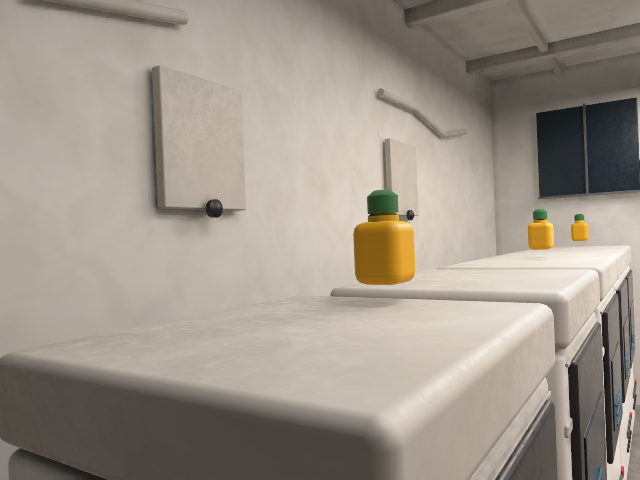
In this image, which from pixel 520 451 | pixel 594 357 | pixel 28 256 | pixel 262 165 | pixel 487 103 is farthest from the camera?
pixel 487 103

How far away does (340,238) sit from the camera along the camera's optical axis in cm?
407.7

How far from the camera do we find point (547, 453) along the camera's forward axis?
1.46 metres

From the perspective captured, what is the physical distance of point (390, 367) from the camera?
949mm

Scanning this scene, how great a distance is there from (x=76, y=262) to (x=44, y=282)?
0.523ft

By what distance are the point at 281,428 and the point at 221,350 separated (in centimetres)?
43.5

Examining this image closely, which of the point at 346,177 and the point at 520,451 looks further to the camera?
the point at 346,177

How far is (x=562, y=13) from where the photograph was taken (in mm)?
5524

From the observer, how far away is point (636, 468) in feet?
16.94

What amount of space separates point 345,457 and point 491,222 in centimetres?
752.5

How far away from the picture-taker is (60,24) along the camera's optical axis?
220.2 cm

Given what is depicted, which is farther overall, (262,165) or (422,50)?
(422,50)

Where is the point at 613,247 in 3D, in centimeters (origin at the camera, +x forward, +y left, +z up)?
(575.9, -325.6, -8.3)

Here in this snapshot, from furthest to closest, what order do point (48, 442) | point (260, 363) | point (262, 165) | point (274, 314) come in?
point (262, 165) > point (274, 314) > point (48, 442) > point (260, 363)

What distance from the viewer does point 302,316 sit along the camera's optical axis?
1.61 metres

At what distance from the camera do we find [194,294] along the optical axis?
109.66 inches

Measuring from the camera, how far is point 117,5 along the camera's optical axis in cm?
234.6

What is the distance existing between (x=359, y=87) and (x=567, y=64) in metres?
4.38

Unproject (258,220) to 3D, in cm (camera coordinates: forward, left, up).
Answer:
(325.0, 38.5, 12.2)

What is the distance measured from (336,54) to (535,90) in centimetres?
464.2

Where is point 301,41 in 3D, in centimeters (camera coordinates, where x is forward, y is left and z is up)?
(371.1, 13.2, 141.9)

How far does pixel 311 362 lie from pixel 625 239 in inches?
286.83
